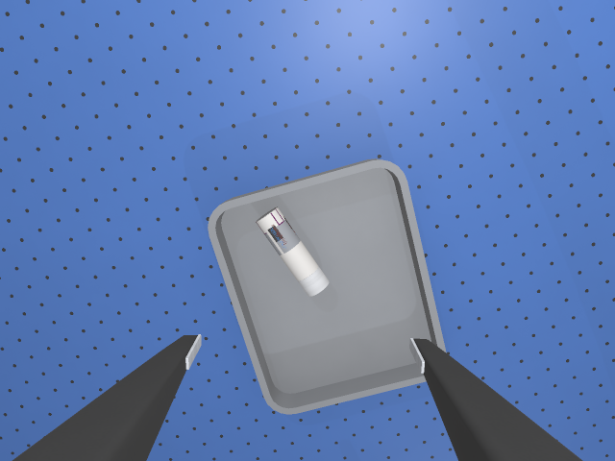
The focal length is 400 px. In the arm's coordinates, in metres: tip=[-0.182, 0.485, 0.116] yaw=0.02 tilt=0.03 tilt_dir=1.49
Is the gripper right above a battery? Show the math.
Battery: pixel (292, 252)
Where the gripper would land: (306, 267)
Error right in the image ≈ -0.010 m
Error up in the image ≈ 0.011 m
Image right, in the arm's axes = (cos(yaw), sin(yaw)) = (cos(0.02), sin(0.02)) = (1.000, 0.020)
Image up, in the arm's axes = (-sin(yaw), cos(yaw)) = (-0.020, 1.000)
Move = error right × image right + error up × image up = -0.010 × (1.000, 0.020) + 0.011 × (-0.020, 1.000) = (-0.010, 0.011) m
Goal = tip + move = (-0.182, 0.485) + (-0.010, 0.011) = (-0.192, 0.496) m
Distance to move = √((-0.010)² + 0.011²) = 0.015 m
Lined up (within 0.02 m)? 0.015 < 0.02, so yes
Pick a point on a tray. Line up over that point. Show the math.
Tray: pixel (357, 300)
Where the gripper would land: (306, 267)
Error right in the image ≈ 0.038 m
Error up in the image ≈ -0.030 m
Image right, in the arm's axes = (cos(yaw), sin(yaw)) = (cos(0.02), sin(0.02)) = (1.000, 0.020)
Image up, in the arm's axes = (-sin(yaw), cos(yaw)) = (-0.020, 1.000)
Move = error right × image right + error up × image up = 0.038 × (1.000, 0.020) + (-0.030) × (-0.020, 1.000) = (0.039, -0.029) m
Goal = tip + move = (-0.182, 0.485) + (0.039, -0.029) = (-0.143, 0.456) m
Distance to move = √(0.039² + (-0.029)²) = 0.049 m
Lined up already (within 0.02 m)? 0.049 ≥ 0.02, so no
